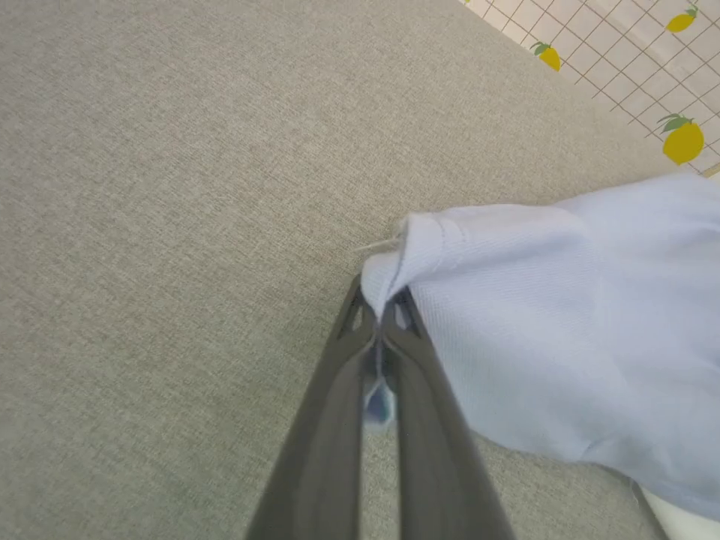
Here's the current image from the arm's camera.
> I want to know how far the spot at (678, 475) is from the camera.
174mm.
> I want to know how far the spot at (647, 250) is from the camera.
220mm.
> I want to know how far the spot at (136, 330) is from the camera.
147mm.
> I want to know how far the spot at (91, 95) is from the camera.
176mm.
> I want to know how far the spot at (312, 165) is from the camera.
194mm.
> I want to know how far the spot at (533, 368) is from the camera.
158mm.
